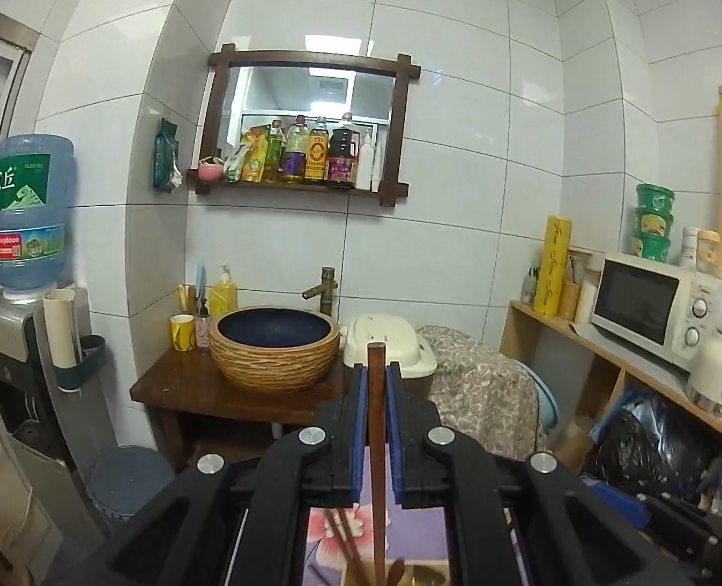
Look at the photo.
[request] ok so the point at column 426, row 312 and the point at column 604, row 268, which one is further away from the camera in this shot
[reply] point at column 426, row 312
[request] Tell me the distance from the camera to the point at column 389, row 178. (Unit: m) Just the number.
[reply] 1.064
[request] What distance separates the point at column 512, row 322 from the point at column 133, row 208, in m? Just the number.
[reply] 1.389
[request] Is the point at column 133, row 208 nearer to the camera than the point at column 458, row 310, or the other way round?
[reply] point at column 133, row 208
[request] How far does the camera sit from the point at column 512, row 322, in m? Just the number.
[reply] 1.255
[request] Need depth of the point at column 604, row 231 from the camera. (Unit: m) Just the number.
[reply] 0.918
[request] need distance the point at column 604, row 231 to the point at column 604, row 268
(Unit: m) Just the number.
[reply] 0.190
